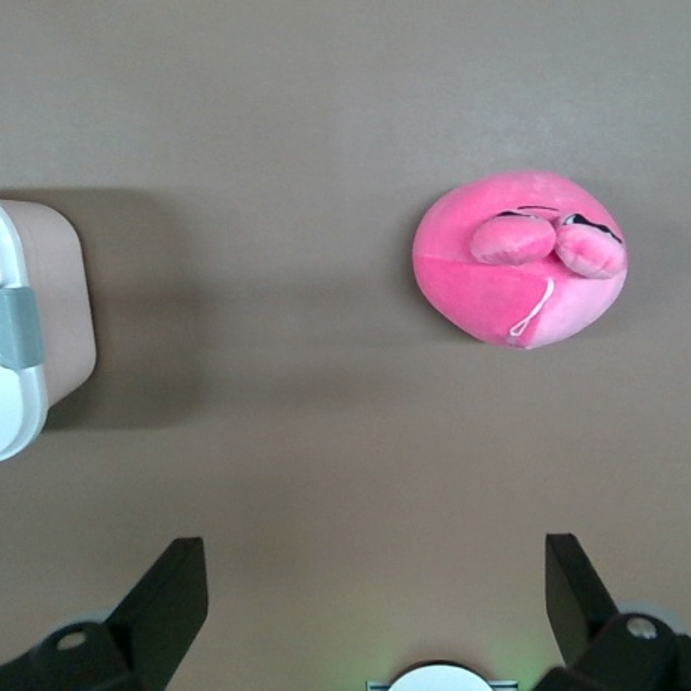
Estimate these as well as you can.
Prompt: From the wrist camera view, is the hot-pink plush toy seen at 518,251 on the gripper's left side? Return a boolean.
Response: False

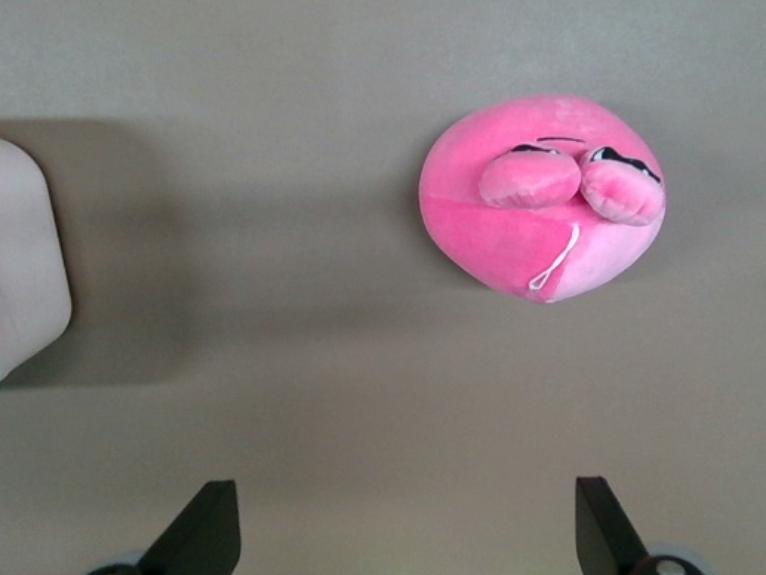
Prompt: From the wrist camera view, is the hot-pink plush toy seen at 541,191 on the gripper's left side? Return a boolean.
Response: False

